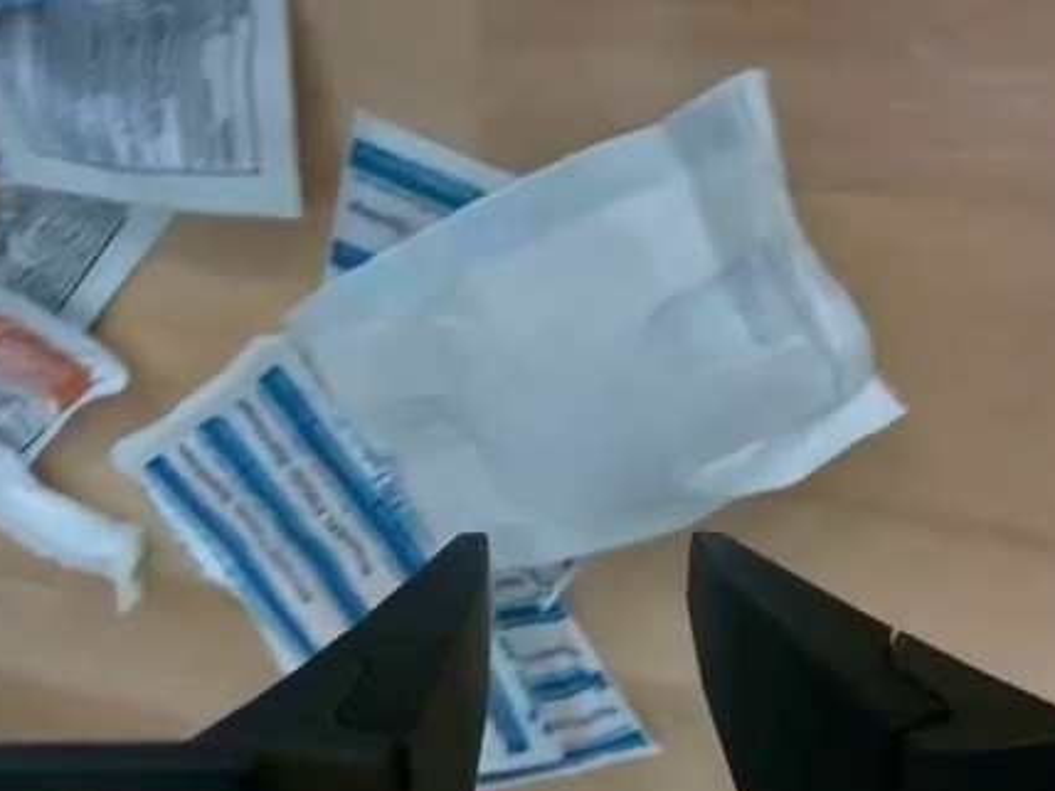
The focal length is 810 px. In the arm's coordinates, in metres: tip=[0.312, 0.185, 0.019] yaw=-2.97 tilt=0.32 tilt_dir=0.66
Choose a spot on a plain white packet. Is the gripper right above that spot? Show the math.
Plain white packet: at (592, 353)
Spot straight below the gripper: (640, 487)
Error right in the image ≈ -0.009 m
Error up in the image ≈ 0.022 m
Image right, in the arm's axes = (cos(yaw), sin(yaw)) = (cos(-2.97), sin(-2.97)) = (-0.985, -0.171)
Image up, in the arm's axes = (-sin(yaw), cos(yaw)) = (0.171, -0.985)
Move = error right * image right + error up * image up = -0.009 * (-0.985, -0.171) + 0.022 * (0.171, -0.985) = (0.013, -0.020) m
Target = tip + move = (0.312, 0.185) + (0.013, -0.020) = (0.325, 0.165) m
Length of the move = sqrt(0.013^2 + (-0.020)^2) = 0.024 m
Lined up (within 0.02 m)? 0.024 >= 0.02, so no
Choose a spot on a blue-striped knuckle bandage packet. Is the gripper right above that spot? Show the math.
Blue-striped knuckle bandage packet: at (284, 508)
Spot straight below the gripper: (640, 487)
Error right in the image ≈ -0.067 m
Error up in the image ≈ -0.016 m
Image right, in the arm's axes = (cos(yaw), sin(yaw)) = (cos(-2.97), sin(-2.97)) = (-0.985, -0.171)
Image up, in the arm's axes = (-sin(yaw), cos(yaw)) = (0.171, -0.985)
Move = error right * image right + error up * image up = -0.067 * (-0.985, -0.171) + (-0.016) * (0.171, -0.985) = (0.063, 0.027) m
Target = tip + move = (0.312, 0.185) + (0.063, 0.027) = (0.375, 0.212) m
Length of the move = sqrt(0.063^2 + 0.027^2) = 0.069 m
Lined up (within 0.02 m)? 0.069 >= 0.02, so no
